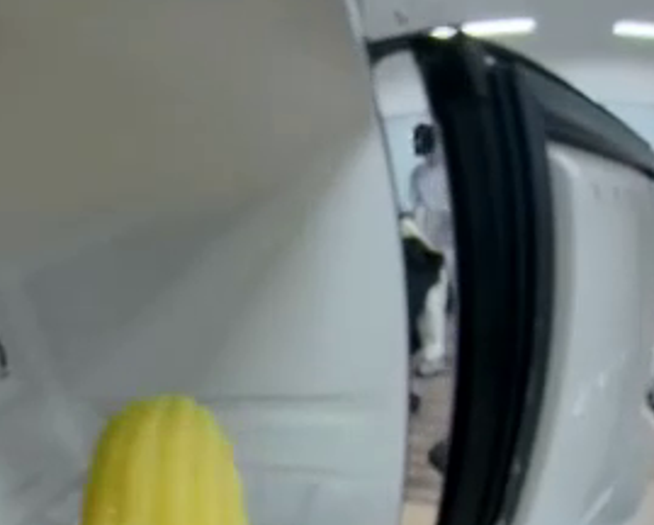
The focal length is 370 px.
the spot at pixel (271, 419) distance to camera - 16.3 cm.
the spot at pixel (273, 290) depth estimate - 15.5 cm.
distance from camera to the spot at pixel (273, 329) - 15.7 cm.
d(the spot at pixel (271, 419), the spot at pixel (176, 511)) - 10.0 cm.
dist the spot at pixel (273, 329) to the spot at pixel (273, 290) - 1.7 cm.
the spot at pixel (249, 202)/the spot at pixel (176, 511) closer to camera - The spot at pixel (176, 511).
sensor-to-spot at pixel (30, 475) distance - 13.3 cm.
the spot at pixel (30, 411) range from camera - 14.7 cm.
